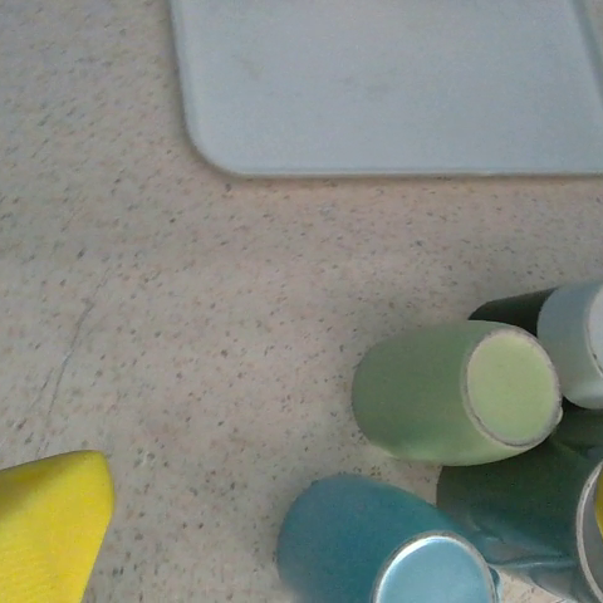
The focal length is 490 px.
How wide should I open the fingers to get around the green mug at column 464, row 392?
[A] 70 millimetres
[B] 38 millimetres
[A] 70 millimetres
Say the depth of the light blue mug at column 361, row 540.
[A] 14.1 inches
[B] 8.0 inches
[B] 8.0 inches
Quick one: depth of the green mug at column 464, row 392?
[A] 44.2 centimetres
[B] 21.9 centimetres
[B] 21.9 centimetres
